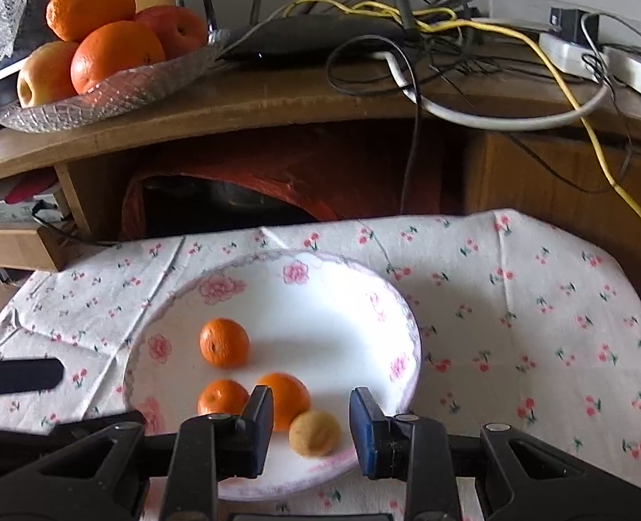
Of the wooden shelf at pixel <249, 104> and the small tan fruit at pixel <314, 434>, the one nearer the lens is the small tan fruit.
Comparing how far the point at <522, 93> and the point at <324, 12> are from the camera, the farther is the point at <324, 12>.
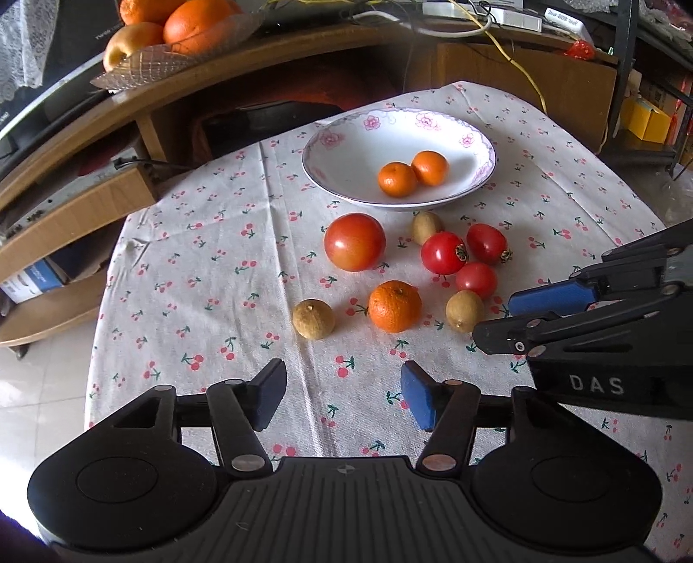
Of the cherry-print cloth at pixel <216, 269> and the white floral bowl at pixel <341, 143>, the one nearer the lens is the cherry-print cloth.
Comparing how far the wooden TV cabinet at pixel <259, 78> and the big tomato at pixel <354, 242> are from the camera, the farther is the wooden TV cabinet.
